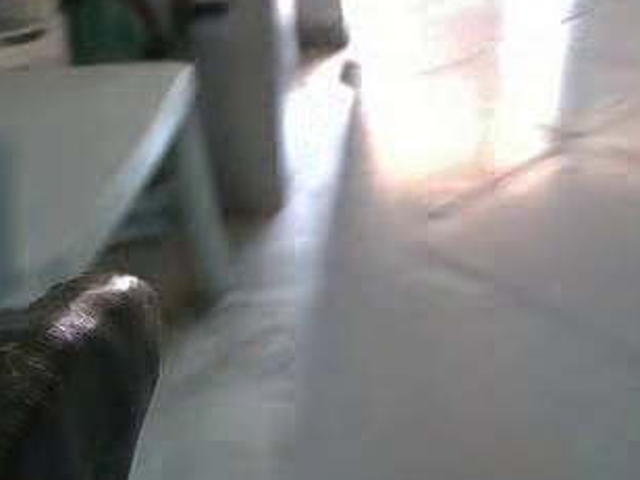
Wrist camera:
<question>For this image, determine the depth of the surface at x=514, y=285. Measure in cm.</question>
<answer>31.3cm</answer>
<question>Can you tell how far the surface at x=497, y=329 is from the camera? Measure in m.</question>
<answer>0.293m</answer>
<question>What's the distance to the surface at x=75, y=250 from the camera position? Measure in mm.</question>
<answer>903mm</answer>
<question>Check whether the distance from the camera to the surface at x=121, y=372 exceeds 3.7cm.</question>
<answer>yes</answer>
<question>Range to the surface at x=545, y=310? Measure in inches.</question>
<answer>11.6in</answer>
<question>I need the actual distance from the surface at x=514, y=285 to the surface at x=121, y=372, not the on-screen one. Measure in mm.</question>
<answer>241mm</answer>
